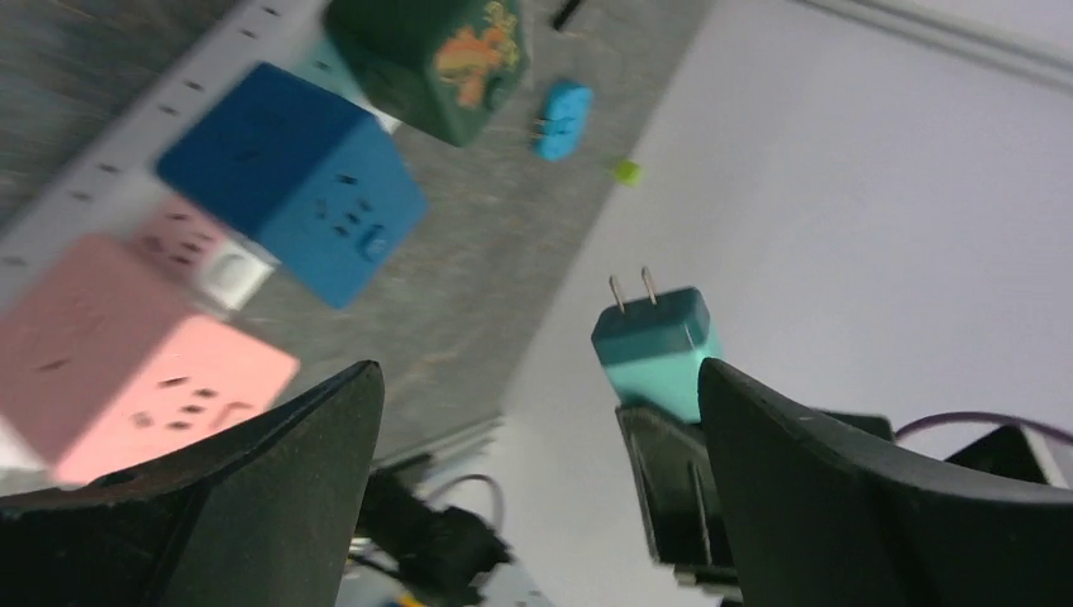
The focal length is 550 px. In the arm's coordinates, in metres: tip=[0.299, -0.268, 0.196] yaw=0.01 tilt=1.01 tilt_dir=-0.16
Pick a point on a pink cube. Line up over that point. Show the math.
Pink cube: pixel (132, 376)
Going straight down, the gripper lands at: (287, 228)
Gap right in the picture ≈ -0.060 m
Gap up in the picture ≈ -0.006 m
Picture right, in the arm's axes = (cos(yaw), sin(yaw)) = (cos(0.01), sin(0.01)) = (1.000, 0.010)
Picture up, in the arm's axes = (-sin(yaw), cos(yaw)) = (-0.010, 1.000)
Move = gap right × picture right + gap up × picture up = -0.060 × (1.000, 0.010) + (-0.006) × (-0.010, 1.000) = (-0.060, -0.007) m
Goal = tip + move = (0.299, -0.268) + (-0.060, -0.007) = (0.239, -0.275) m
Length of the move = √((-0.060)² + (-0.007)²) = 0.060 m
Already lined up (within 0.02 m)? 0.060 ≥ 0.02, so no
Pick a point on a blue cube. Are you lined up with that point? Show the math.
Blue cube: pixel (285, 163)
Going straight down, the gripper lands at: (287, 228)
Gap right in the picture ≈ 0.015 m
Gap up in the picture ≈ 0.010 m
Picture right, in the arm's axes = (cos(yaw), sin(yaw)) = (cos(0.01), sin(0.01)) = (1.000, 0.010)
Picture up, in the arm's axes = (-sin(yaw), cos(yaw)) = (-0.010, 1.000)
Move = gap right × picture right + gap up × picture up = 0.015 × (1.000, 0.010) + 0.010 × (-0.010, 1.000) = (0.015, 0.010) m
Goal = tip + move = (0.299, -0.268) + (0.015, 0.010) = (0.314, -0.258) m
Length of the move = √(0.015² + 0.010²) = 0.018 m
Lined up (within 0.02 m)? 0.018 < 0.02, so yes
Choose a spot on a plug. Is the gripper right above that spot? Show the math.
Plug: pixel (653, 331)
Going straight down, the gripper lands at: (287, 228)
Gap right in the picture ≈ 0.046 m
Gap up in the picture ≈ -0.030 m
Picture right, in the arm's axes = (cos(yaw), sin(yaw)) = (cos(0.01), sin(0.01)) = (1.000, 0.010)
Picture up, in the arm's axes = (-sin(yaw), cos(yaw)) = (-0.010, 1.000)
Move = gap right × picture right + gap up × picture up = 0.046 × (1.000, 0.010) + (-0.030) × (-0.010, 1.000) = (0.046, -0.030) m
Goal = tip + move = (0.299, -0.268) + (0.046, -0.030) = (0.345, -0.298) m
Length of the move = √(0.046² + (-0.030)²) = 0.055 m
Lined up (within 0.02 m)? 0.055 ≥ 0.02, so no
